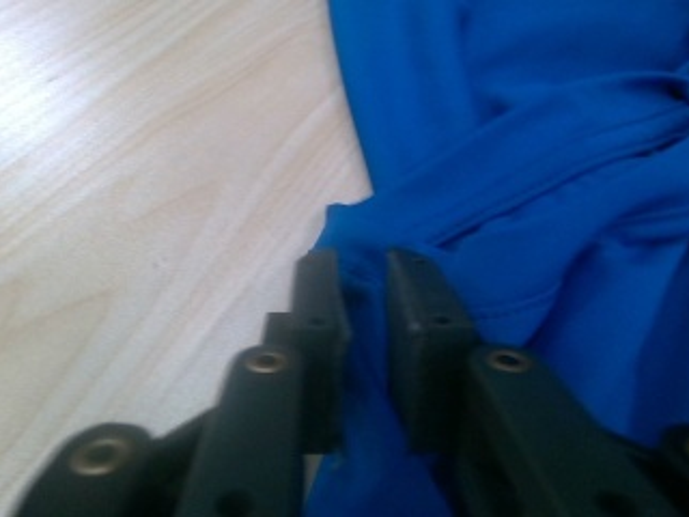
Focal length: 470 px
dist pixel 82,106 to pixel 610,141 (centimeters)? As the crow flies, pixel 82,106 to pixel 610,141 is 15.6 cm.
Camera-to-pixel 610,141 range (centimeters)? The distance from the camera to pixel 610,141 is 12.8 cm.
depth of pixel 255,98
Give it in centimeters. Seen from the camera, pixel 255,98 lies at a depth of 15.2 cm.
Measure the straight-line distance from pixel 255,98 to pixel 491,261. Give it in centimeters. The straight-line distance between pixel 255,98 and pixel 491,261 is 9.5 cm.
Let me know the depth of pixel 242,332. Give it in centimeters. The z-distance from the camera to pixel 242,332 is 11.2 cm.
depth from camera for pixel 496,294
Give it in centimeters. As far as I can tell, pixel 496,294 is 10.0 cm from the camera.
